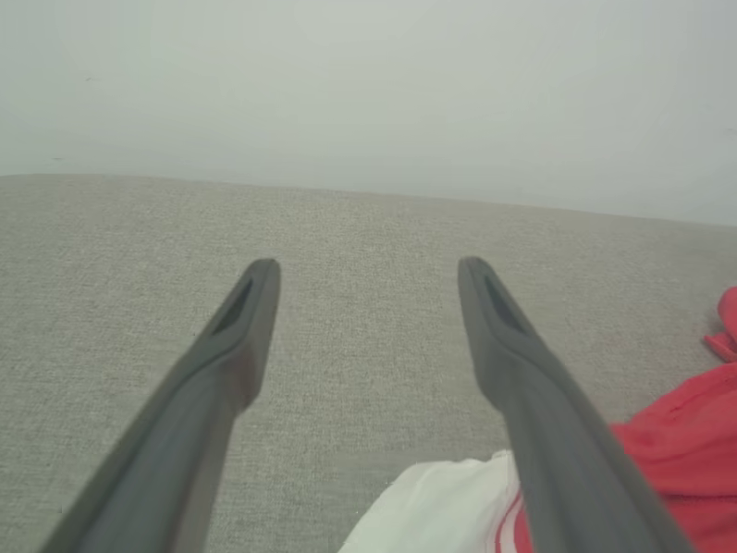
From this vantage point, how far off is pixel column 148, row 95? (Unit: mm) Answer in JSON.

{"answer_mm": 556}

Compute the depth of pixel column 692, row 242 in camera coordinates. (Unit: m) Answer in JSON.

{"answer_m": 0.446}

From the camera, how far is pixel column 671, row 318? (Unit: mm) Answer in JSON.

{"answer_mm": 332}

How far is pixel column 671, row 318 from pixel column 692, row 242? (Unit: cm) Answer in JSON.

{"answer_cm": 16.8}

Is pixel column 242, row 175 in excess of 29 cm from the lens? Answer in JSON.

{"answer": true}

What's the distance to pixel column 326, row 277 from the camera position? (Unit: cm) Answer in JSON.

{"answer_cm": 33.3}

